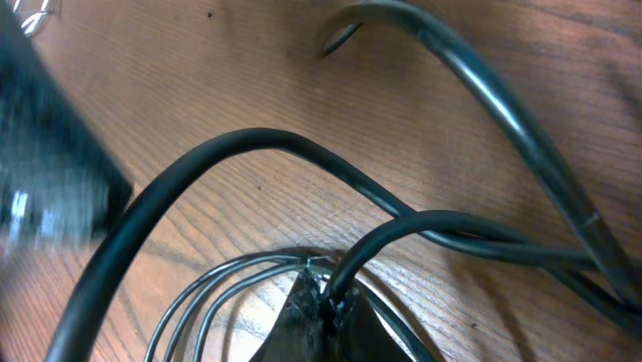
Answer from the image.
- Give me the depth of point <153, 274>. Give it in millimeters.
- Maybe 224 mm.
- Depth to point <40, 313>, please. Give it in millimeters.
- 274 mm or so.
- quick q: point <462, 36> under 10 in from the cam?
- yep
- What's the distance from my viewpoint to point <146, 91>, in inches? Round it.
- Point <146, 91> sits about 11 in away.
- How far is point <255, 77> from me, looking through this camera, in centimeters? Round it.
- The depth is 22 cm.
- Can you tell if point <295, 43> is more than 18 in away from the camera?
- nope
